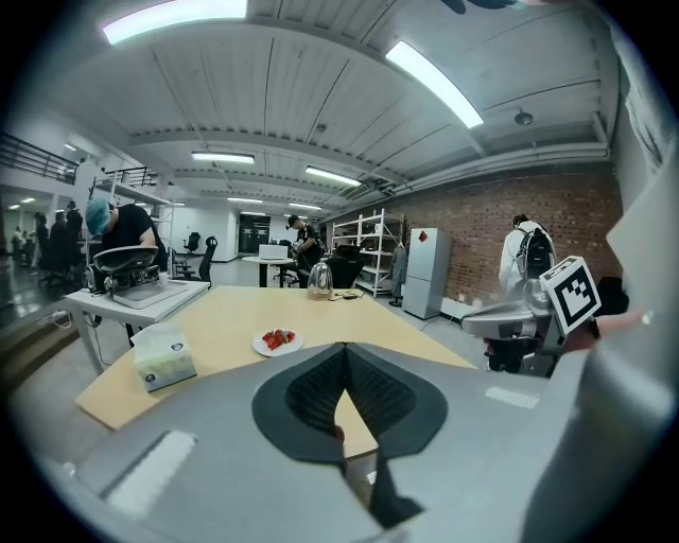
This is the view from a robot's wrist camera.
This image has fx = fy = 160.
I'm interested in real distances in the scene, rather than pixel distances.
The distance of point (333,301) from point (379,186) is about 3.71 meters.
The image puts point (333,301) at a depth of 0.90 meters.
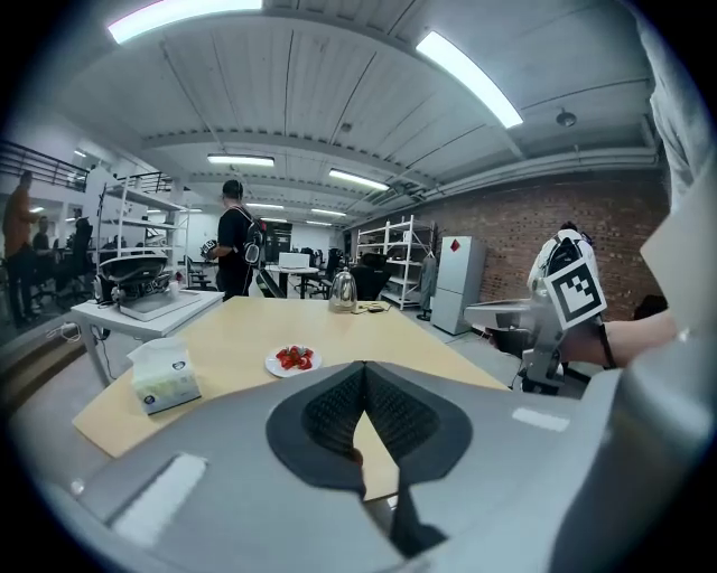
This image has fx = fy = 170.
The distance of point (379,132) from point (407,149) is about 0.58 meters.
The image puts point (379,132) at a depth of 1.94 meters.
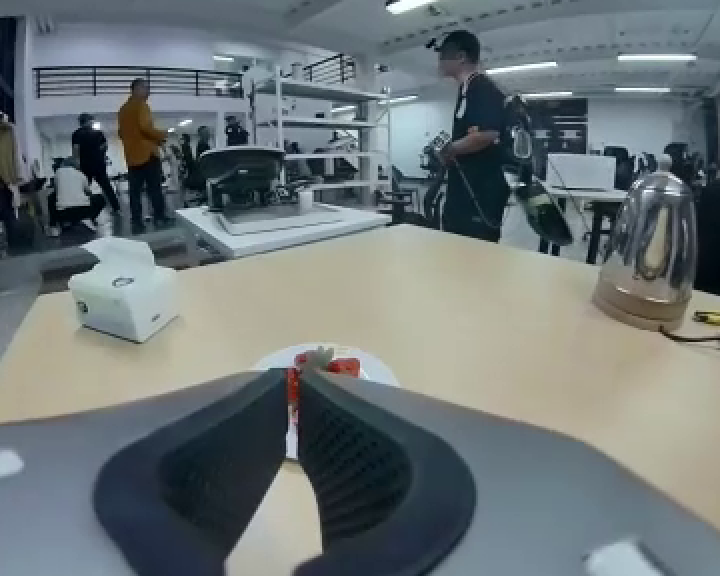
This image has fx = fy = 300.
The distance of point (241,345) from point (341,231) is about 0.61 meters.
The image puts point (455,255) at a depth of 0.69 meters.
